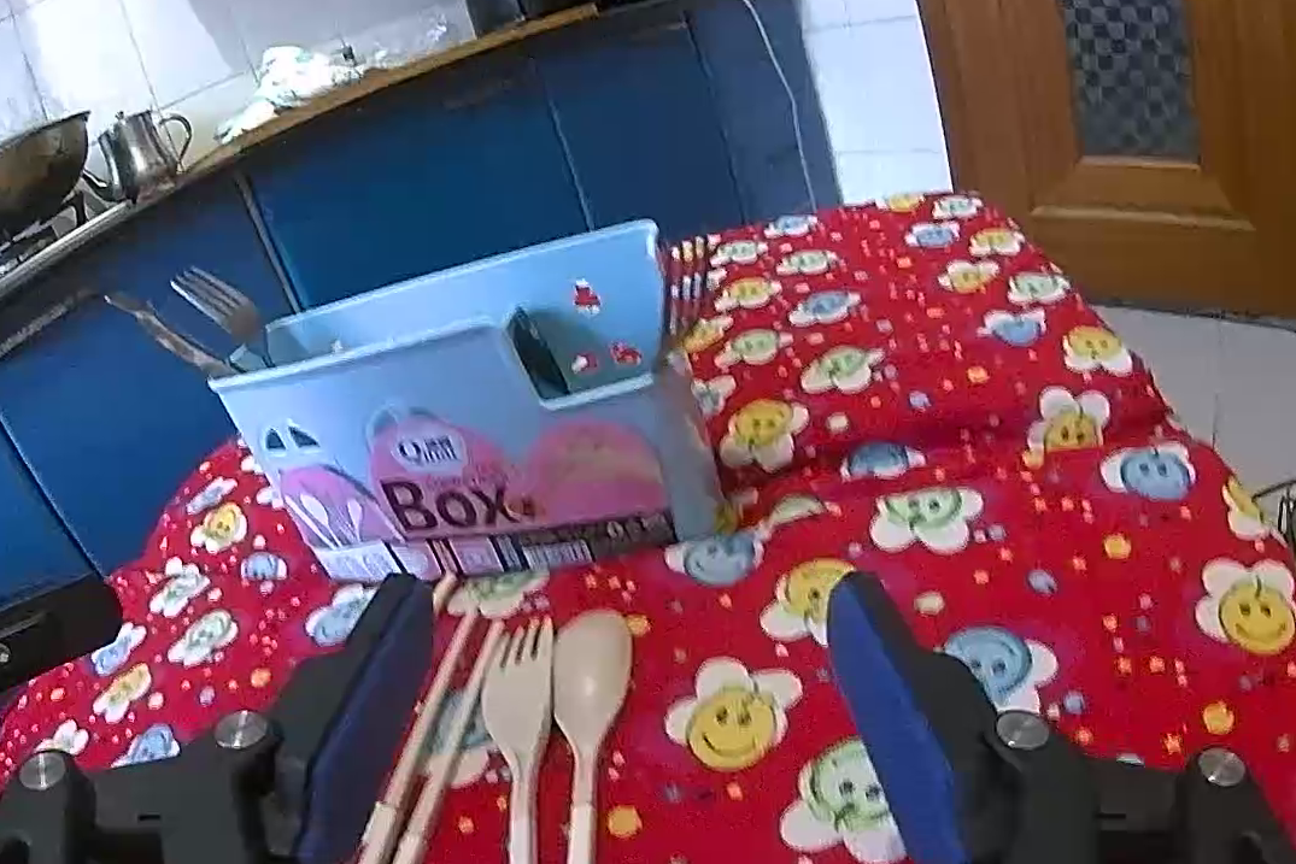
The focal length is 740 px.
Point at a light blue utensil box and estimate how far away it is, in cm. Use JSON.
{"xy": [480, 427], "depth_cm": 25.8}
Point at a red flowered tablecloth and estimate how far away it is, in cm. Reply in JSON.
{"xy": [1045, 583], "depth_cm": 19.7}
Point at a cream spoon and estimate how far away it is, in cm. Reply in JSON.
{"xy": [588, 692], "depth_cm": 21.2}
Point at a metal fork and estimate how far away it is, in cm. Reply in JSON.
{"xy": [220, 306], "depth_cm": 30.4}
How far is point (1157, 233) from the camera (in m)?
1.171
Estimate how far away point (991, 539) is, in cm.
22.1
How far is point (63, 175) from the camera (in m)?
0.733
